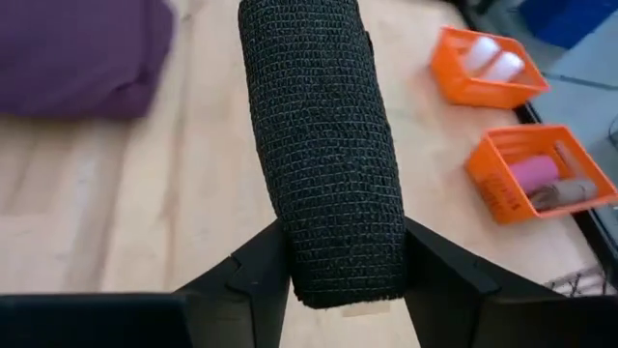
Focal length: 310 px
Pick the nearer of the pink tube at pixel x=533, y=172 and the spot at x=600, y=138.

The nearer one is the pink tube at pixel x=533, y=172.

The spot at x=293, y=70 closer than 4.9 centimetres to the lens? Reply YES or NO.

NO

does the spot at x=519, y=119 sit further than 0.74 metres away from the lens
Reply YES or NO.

NO

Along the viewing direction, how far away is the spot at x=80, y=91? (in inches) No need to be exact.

Somewhere near 10 inches.

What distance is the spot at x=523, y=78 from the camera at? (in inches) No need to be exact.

The camera is 19 inches from the spot at x=523, y=78.

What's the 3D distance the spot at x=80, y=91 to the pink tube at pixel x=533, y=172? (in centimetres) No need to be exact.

48 centimetres

